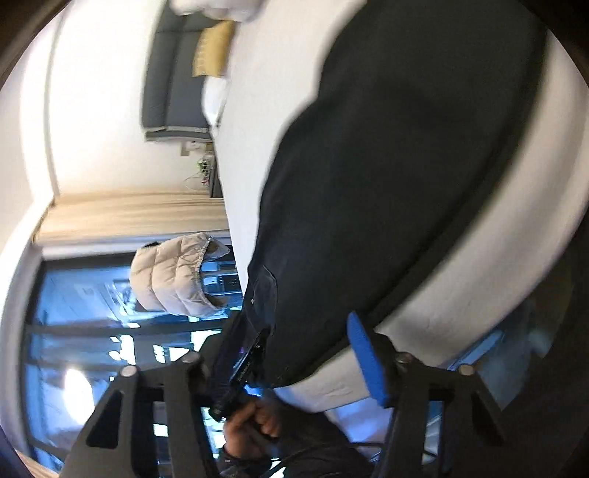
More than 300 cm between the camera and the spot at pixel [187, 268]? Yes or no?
no
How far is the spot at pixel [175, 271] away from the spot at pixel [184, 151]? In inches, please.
49 in
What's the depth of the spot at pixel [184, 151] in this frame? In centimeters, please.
180 cm
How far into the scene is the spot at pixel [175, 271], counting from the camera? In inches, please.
50 in
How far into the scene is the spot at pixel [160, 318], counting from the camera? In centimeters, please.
143 cm
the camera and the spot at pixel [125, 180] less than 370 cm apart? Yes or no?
yes
